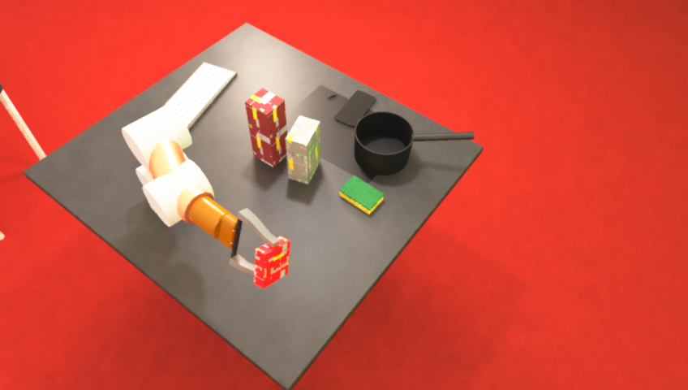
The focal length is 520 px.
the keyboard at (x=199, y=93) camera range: 1.7 metres
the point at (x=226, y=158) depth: 1.5 metres
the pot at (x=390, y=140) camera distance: 1.6 metres
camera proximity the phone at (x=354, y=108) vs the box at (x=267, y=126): the box
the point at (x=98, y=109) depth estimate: 2.5 metres
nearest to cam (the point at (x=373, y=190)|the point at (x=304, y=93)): the point at (x=373, y=190)
